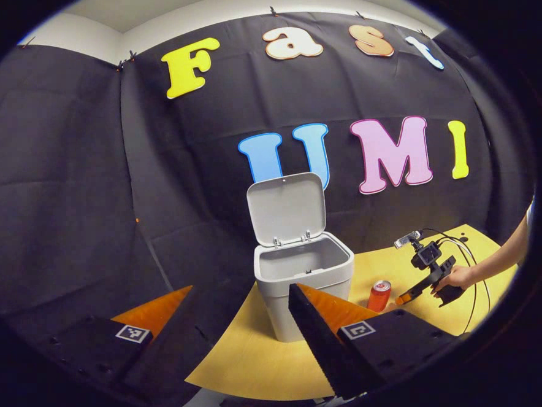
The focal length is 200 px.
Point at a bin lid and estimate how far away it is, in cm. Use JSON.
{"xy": [287, 196], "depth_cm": 48.7}
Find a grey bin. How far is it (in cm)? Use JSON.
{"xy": [301, 255], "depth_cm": 54.9}
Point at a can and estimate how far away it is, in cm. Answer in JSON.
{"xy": [380, 290], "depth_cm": 38.1}
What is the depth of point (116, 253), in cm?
59.1
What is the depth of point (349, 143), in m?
0.607
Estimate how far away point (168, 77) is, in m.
0.661
